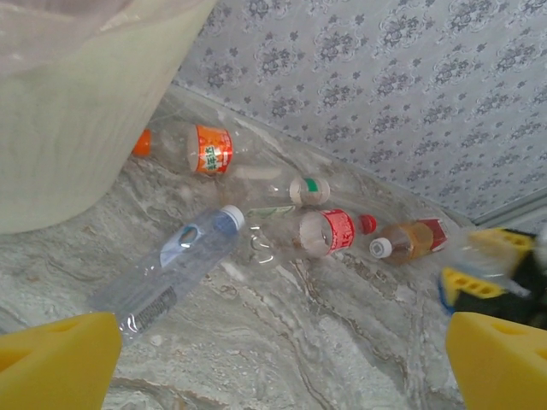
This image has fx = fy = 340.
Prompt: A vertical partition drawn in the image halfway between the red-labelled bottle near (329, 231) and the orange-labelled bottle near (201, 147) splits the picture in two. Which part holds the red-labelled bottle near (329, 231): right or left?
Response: Right

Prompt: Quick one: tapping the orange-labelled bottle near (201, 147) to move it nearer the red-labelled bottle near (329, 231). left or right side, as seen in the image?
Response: Left

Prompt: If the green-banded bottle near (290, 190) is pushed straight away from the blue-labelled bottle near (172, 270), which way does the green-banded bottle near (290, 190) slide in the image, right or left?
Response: Right

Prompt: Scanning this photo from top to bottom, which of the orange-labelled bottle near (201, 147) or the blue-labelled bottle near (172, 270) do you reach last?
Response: The blue-labelled bottle

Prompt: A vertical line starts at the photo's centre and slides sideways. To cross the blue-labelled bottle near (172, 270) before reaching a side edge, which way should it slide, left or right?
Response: Left

